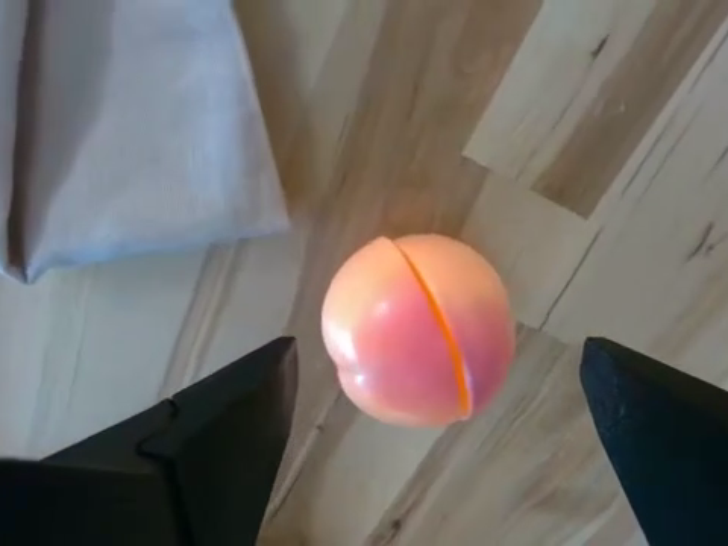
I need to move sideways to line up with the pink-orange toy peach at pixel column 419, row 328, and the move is 0.7 cm to the left.
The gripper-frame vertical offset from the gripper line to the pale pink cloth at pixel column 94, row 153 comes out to 4.2 cm up.
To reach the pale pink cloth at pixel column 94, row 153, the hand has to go left.
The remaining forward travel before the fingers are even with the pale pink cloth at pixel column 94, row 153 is 3.9 cm.
